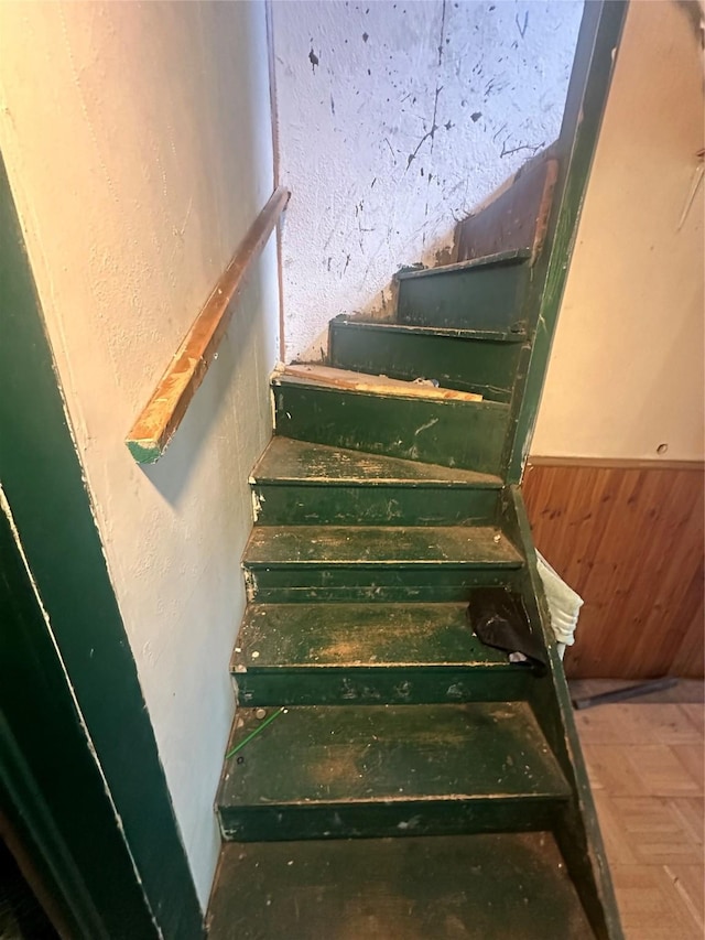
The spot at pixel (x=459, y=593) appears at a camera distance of 4.3 feet.
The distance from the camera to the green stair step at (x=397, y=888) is 3.4 feet.
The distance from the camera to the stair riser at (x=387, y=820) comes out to 3.6 feet.
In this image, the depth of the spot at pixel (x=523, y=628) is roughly 4.0 feet.
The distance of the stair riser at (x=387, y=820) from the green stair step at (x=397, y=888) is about 0.4 feet.
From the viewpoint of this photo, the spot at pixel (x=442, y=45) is 5.2 feet away.
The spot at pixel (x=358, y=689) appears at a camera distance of 3.9 feet.
